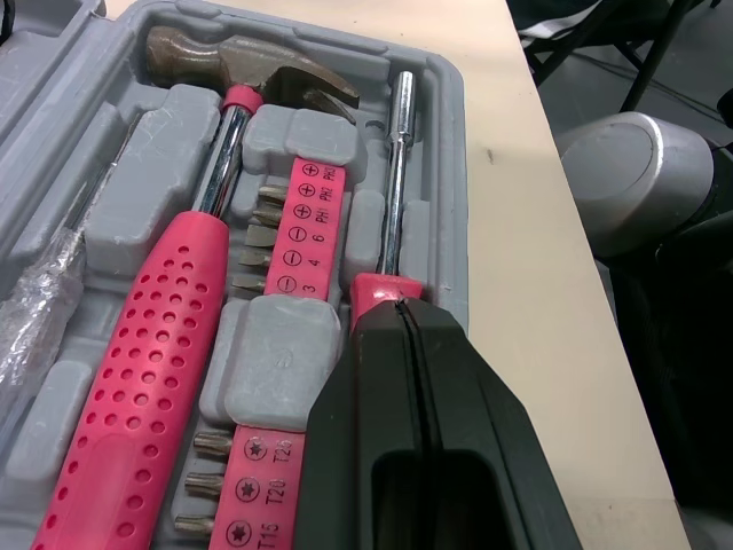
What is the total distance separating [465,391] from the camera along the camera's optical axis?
0.065 m

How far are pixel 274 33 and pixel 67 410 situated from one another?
0.440 ft

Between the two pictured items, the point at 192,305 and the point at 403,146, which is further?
the point at 403,146

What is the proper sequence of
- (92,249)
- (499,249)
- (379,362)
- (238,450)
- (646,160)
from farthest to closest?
(646,160)
(499,249)
(92,249)
(238,450)
(379,362)

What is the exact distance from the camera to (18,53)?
13.5 cm

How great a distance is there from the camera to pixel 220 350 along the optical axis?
105 mm

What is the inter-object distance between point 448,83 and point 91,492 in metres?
0.151

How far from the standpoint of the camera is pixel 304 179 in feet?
0.426

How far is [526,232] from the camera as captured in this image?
0.490 feet

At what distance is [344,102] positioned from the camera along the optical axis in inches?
6.05

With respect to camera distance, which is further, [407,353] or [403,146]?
[403,146]

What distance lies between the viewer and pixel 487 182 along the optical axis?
161 mm

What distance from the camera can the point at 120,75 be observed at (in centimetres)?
14.1

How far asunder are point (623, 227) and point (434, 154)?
0.575 ft

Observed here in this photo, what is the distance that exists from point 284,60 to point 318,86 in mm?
14

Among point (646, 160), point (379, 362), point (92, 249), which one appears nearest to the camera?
point (379, 362)

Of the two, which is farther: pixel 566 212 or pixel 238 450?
pixel 566 212

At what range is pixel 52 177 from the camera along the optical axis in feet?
0.381

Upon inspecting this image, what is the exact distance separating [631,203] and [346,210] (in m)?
0.196

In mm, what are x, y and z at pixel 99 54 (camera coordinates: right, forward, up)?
(-81, 138, 68)

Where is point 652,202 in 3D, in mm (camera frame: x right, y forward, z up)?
(160, 249, 41)

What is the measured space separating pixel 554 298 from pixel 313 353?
0.254 ft

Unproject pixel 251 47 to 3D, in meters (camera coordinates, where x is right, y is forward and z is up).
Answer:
(-0.038, 0.153, 0.078)
